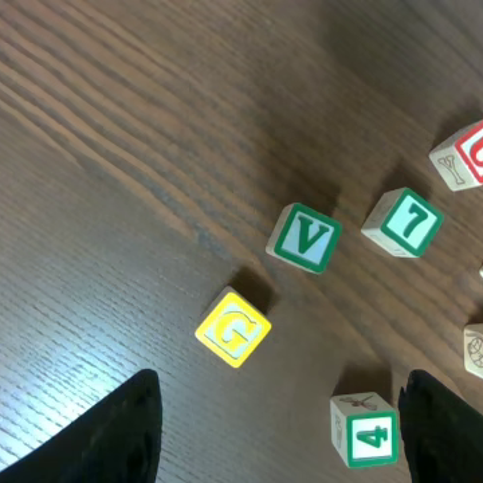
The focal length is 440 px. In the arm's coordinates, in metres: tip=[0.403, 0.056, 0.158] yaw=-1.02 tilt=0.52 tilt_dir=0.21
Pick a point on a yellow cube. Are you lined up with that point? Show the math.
Yellow cube: pixel (235, 328)
Spot straight below the gripper: (226, 314)
Offset right in the picture ~ 0.004 m
Offset up in the picture ~ -0.007 m
Picture right, in the arm's axes = (cos(yaw), sin(yaw)) = (cos(-1.02), sin(-1.02)) = (0.523, -0.852)
Picture up, in the arm's axes = (-sin(yaw), cos(yaw)) = (0.852, 0.523)
Move = offset right * picture right + offset up * picture up = 0.004 * (0.523, -0.852) + (-0.007) * (0.852, 0.523) = (-0.004, -0.007) m
Target = tip + move = (0.403, 0.056) + (-0.004, -0.007) = (0.399, 0.049) m
Distance to move = sqrt((-0.004)**2 + (-0.007)**2) = 0.008 m
Lined up (within 0.02 m)? 0.008 < 0.02, so yes
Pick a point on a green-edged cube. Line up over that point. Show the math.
Green-edged cube: pixel (404, 222)
Spot straight below the gripper: (226, 314)
Offset right in the picture ~ 0.098 m
Offset up in the picture ~ 0.050 m
Picture right, in the arm's axes = (cos(yaw), sin(yaw)) = (cos(-1.02), sin(-1.02)) = (0.523, -0.852)
Picture up, in the arm's axes = (-sin(yaw), cos(yaw)) = (0.852, 0.523)
Move = offset right * picture right + offset up * picture up = 0.098 * (0.523, -0.852) + 0.050 * (0.852, 0.523) = (0.094, -0.057) m
Target = tip + move = (0.403, 0.056) + (0.094, -0.057) = (0.497, -0.001) m
Distance to move = sqrt(0.094**2 + (-0.057)**2) = 0.110 m
Lined up to begin with (within 0.02 m)? 0.110 >= 0.02, so no
